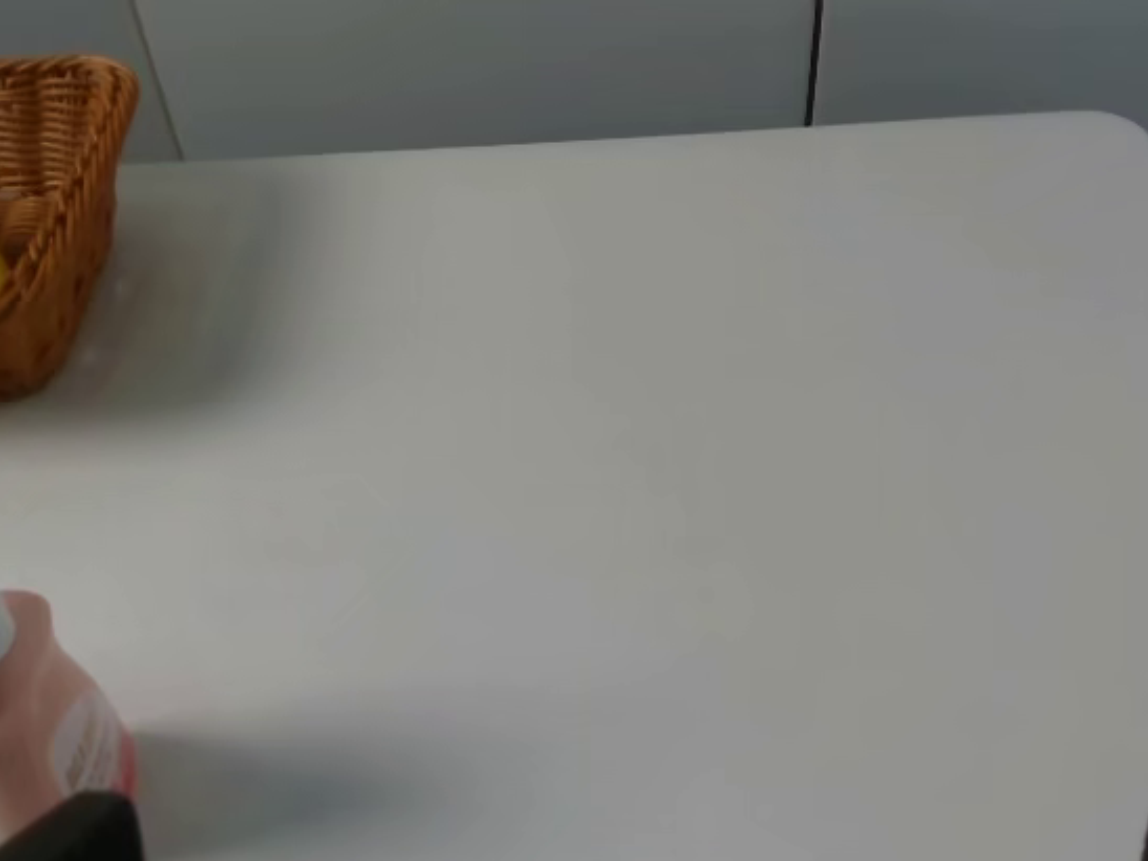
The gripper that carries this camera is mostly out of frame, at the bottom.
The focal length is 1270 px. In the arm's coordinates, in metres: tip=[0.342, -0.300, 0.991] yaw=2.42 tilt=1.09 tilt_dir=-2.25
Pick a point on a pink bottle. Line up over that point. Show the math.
Pink bottle: pixel (5, 721)
Going straight down, the gripper lands: below the image
Gap right in the image ≈ -0.167 m
Gap up in the image ≈ 0.126 m
Image right, in the arm's axes = (cos(yaw), sin(yaw)) = (cos(2.42), sin(2.42)) = (-0.751, 0.661)
Image up, in the arm's axes = (-sin(yaw), cos(yaw)) = (-0.661, -0.751)
Move = gap right × image right + gap up × image up = -0.167 × (-0.751, 0.661) + 0.126 × (-0.661, -0.751) = (0.042, -0.205) m
Goal = tip + move = (0.342, -0.300) + (0.042, -0.205) = (0.384, -0.505) m
Length of the move = √(0.042² + (-0.205)²) = 0.209 m
Already lined up (within 0.02 m)? 0.209 ≥ 0.02, so no
